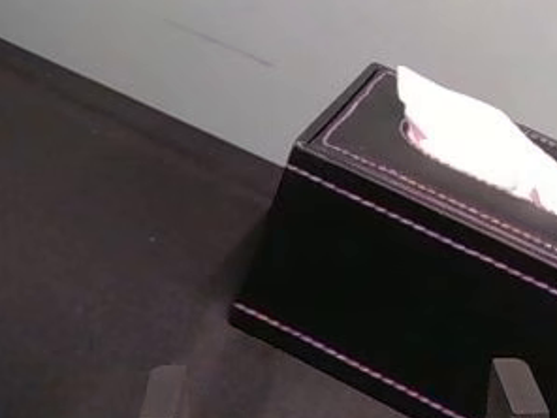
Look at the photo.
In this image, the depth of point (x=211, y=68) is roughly 732 mm.
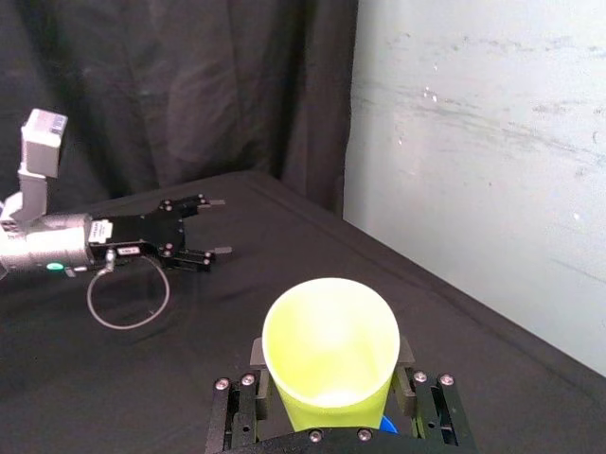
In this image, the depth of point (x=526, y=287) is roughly 697 mm.
